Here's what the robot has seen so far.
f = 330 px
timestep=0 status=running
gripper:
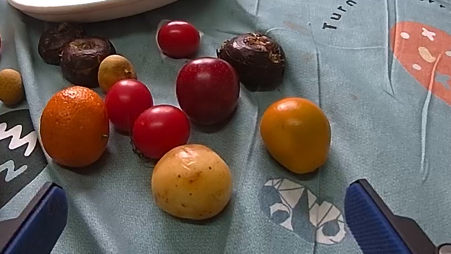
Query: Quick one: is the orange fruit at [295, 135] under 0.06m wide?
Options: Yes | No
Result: Yes
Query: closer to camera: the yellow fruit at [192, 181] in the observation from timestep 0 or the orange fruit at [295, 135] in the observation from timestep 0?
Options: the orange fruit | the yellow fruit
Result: the yellow fruit
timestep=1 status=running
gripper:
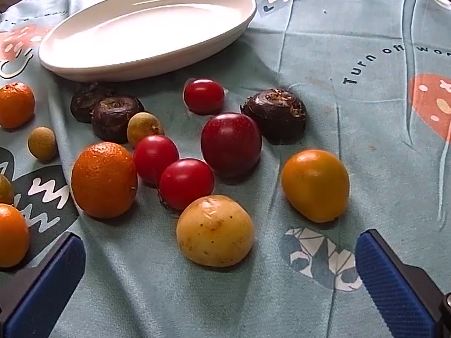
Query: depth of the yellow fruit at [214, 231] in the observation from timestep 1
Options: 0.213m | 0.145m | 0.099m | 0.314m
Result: 0.145m
